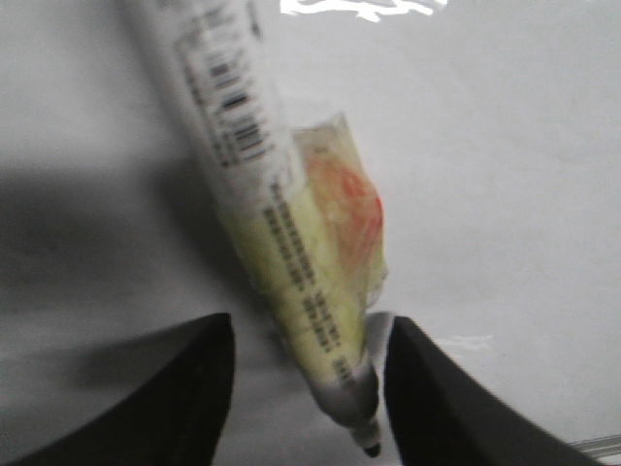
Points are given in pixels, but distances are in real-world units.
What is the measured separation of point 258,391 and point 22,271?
0.065 metres

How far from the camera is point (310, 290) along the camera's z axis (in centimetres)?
8.2

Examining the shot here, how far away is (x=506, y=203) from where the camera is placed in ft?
0.366

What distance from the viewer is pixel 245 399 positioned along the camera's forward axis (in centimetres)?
13.1

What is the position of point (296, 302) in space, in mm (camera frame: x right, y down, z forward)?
(-3, 15, 83)

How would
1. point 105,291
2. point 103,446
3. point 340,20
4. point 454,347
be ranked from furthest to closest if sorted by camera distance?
1. point 454,347
2. point 105,291
3. point 340,20
4. point 103,446

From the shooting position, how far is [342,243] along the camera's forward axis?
0.284ft

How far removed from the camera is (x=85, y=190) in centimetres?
9.5

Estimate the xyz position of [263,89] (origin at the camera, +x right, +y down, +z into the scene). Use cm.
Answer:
(-0.7, -1.8, 6.9)

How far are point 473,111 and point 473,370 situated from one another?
7.8cm

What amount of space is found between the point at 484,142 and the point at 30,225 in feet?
0.313

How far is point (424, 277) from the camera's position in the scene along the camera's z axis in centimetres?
11.9

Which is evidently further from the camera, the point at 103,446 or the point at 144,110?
the point at 144,110

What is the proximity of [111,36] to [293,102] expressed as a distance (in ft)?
0.110

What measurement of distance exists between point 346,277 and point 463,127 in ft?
0.134

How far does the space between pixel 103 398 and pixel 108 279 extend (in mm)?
37

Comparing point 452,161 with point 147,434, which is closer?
point 147,434

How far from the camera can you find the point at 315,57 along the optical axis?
89 mm

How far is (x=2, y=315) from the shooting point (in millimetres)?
106

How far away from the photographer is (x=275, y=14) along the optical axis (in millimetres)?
84

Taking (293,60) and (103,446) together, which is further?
(293,60)

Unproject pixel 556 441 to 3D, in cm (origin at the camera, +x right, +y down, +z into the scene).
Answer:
(3.5, 3.2, 6.9)

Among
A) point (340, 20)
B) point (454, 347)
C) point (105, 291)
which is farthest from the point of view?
point (454, 347)
